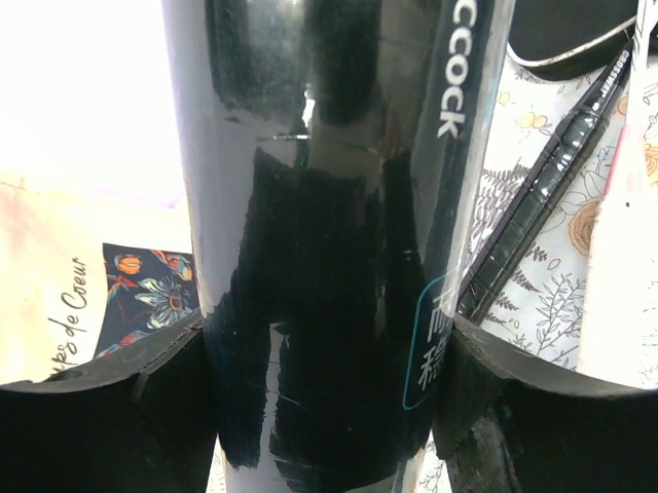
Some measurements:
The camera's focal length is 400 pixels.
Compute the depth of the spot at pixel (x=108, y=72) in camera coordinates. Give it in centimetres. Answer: It's roughly 55.9 centimetres from the lens.
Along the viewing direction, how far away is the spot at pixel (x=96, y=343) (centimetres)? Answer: Approximately 38.0 centimetres.
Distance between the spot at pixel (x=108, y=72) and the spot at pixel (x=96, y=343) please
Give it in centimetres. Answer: Just about 39.4 centimetres.
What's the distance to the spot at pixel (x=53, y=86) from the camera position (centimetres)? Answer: Maybe 52.9 centimetres.
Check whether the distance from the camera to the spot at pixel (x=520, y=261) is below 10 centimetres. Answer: no
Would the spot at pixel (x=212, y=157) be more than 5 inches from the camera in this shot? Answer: no
